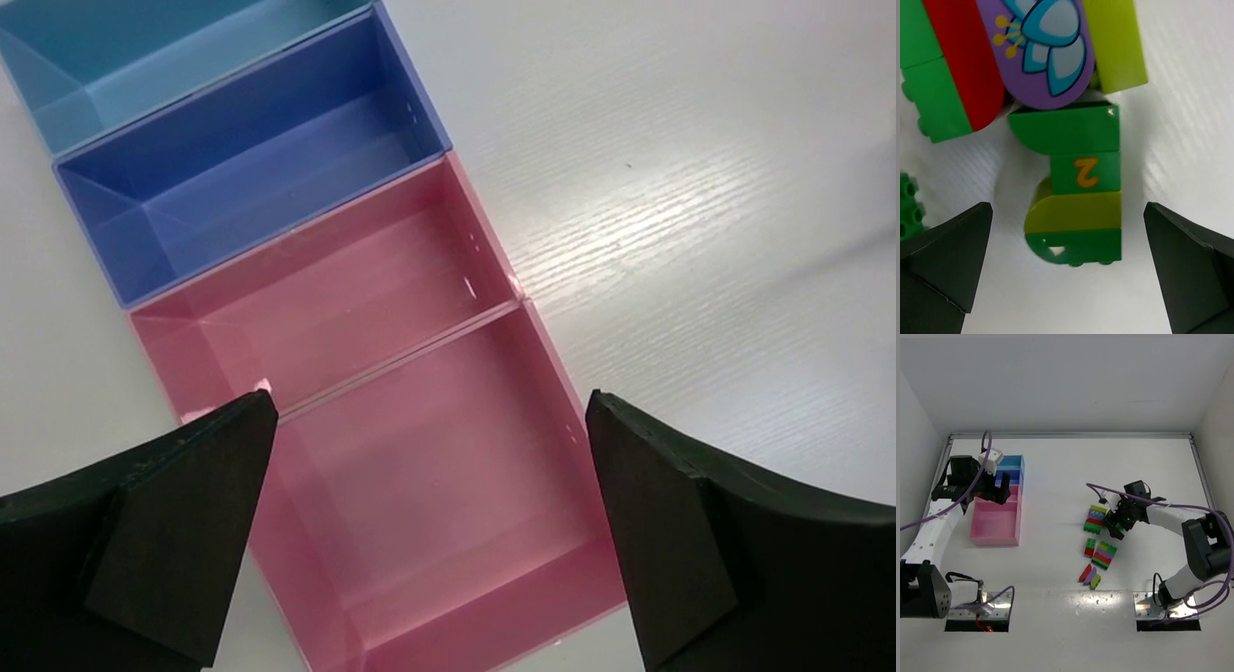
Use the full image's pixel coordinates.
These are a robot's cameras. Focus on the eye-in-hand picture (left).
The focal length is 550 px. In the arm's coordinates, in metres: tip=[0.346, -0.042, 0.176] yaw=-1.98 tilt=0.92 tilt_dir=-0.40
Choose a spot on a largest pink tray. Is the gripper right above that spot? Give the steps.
Largest pink tray: pixel (561, 379)
Where the gripper would land: (445, 383)
Offset right in the image ≈ 0.055 m
Offset up in the image ≈ 0.004 m
Image right, in the arm's axes = (cos(yaw), sin(yaw)) = (cos(-1.98), sin(-1.98)) = (-0.398, -0.917)
Image up, in the arm's axes = (-sin(yaw), cos(yaw)) = (0.917, -0.398)
Move = offset right × image right + offset up × image up = 0.055 × (-0.398, -0.917) + 0.004 × (0.917, -0.398) = (-0.018, -0.052) m
Target = tip + move = (0.346, -0.042) + (-0.018, -0.052) = (0.328, -0.094) m
Distance to move = √((-0.018)² + (-0.052)²) = 0.055 m
Lined up (within 0.02 m)? 0.055 ≥ 0.02, so no
